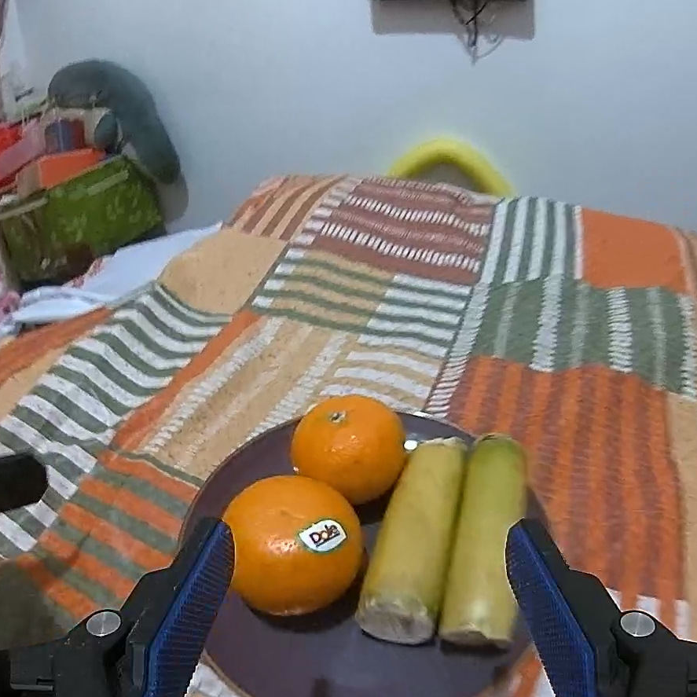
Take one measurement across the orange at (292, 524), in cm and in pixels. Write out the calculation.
Physical span ≈ 6.2 cm
Endpoints: (286, 476), (304, 612)
Span in the image = √((304 - 286)² + (612 - 476)²) = 137 px
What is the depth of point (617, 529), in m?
0.244
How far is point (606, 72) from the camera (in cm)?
87.4
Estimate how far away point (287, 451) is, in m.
0.291
